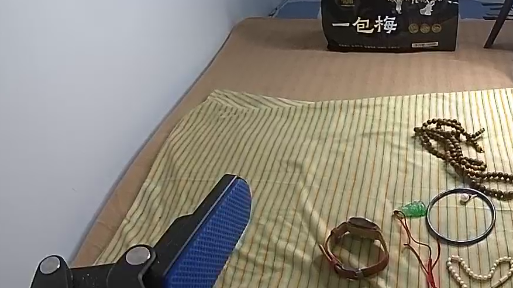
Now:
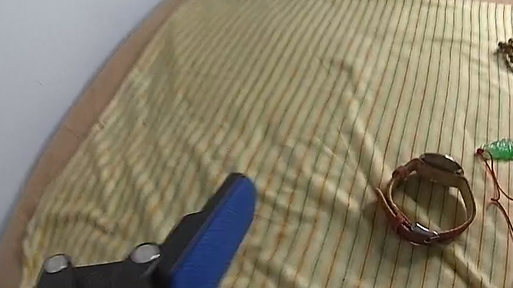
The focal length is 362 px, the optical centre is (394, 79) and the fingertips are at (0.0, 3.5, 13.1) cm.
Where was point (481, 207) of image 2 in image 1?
[396, 251]
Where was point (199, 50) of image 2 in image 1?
[193, 162]
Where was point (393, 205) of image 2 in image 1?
[330, 254]
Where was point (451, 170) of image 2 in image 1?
[369, 227]
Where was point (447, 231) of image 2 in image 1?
[366, 267]
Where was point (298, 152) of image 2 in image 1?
[268, 227]
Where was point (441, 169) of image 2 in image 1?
[362, 227]
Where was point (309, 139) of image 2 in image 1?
[275, 218]
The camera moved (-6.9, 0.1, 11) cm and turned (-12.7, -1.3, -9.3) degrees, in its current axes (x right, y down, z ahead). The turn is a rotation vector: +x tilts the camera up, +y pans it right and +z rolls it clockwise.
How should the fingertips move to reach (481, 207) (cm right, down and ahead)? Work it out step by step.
Same point in image 1: (396, 251)
Lens distortion: too large to triangulate
Depth by eye ≈ 23.0 cm
Right of the camera ≈ 5.9 cm
Down from the camera ≈ 8.7 cm
From the fingertips = (right, down, depth) - fingertips = (5.9, 8.7, 23.0) - (0.0, 3.5, 13.1) = (5.9, 5.2, 9.9) cm
Between the fingers? no
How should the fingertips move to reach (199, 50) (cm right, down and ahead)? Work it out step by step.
Same point in image 1: (193, 162)
Lens distortion: too large to triangulate
Depth by eye ≈ 30.1 cm
Right of the camera ≈ -18.2 cm
Down from the camera ≈ -2.7 cm
From the fingertips = (right, down, depth) - fingertips = (-18.2, -2.7, 30.1) - (0.0, 3.5, 13.1) = (-18.2, -6.2, 17.0) cm
Between the fingers? no
